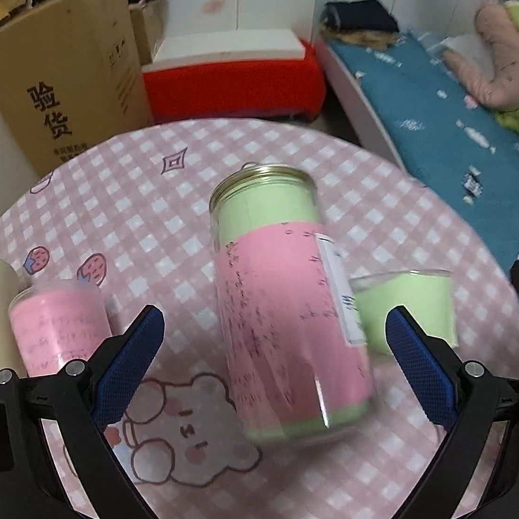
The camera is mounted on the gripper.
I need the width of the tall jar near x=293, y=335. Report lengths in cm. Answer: approximately 6.2 centimeters
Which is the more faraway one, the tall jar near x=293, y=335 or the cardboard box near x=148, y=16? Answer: the cardboard box
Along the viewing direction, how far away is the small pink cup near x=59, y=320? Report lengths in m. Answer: approximately 0.112 meters
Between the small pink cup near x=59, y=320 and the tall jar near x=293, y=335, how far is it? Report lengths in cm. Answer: approximately 11.8 centimeters
